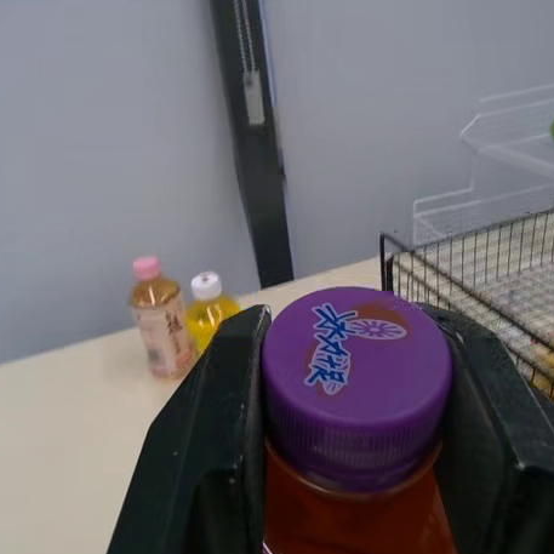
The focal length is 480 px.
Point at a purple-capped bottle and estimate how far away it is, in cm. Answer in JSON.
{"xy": [358, 369], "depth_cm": 7.3}
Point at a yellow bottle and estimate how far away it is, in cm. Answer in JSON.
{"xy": [215, 307], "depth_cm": 49.2}
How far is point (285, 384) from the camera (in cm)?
7.0
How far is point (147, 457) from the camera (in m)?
0.061
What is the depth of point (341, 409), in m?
0.067
